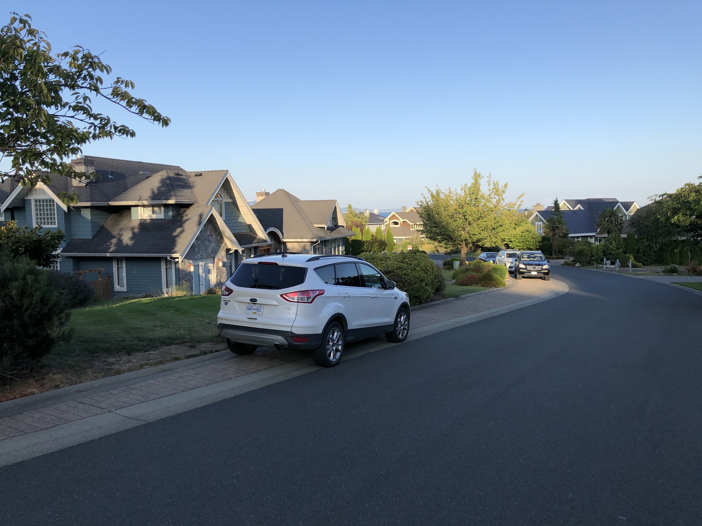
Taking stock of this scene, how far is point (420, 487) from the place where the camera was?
4.53 m

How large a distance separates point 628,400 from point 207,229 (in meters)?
21.0

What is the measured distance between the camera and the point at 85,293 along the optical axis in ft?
57.9

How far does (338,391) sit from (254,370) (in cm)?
173

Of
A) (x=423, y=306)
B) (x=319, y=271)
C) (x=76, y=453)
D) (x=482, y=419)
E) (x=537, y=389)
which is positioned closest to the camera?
(x=76, y=453)

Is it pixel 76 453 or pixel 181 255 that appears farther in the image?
pixel 181 255

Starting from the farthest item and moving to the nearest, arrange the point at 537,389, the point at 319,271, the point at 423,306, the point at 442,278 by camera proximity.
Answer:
the point at 442,278 → the point at 423,306 → the point at 319,271 → the point at 537,389

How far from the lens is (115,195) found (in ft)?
84.2

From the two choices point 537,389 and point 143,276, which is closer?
point 537,389

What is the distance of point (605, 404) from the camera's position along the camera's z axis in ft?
22.8

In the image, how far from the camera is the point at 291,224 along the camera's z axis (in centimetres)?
3603

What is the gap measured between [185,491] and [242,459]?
731mm

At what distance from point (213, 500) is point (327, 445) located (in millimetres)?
1444

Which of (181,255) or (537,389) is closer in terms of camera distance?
(537,389)

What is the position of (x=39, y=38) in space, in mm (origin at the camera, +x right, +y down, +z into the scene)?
(-5490, -3955, 9539)

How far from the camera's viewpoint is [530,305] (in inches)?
773

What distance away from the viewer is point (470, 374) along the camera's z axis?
846 cm

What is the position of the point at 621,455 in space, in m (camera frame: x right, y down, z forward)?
(2.64, 1.89, 5.29)

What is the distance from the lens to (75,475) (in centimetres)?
466

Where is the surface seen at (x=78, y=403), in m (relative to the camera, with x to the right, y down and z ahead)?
(-3.31, 1.71, 6.56)

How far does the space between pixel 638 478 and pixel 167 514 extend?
156 inches

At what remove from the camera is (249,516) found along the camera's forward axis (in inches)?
159

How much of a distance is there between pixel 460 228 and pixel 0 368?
34981 mm
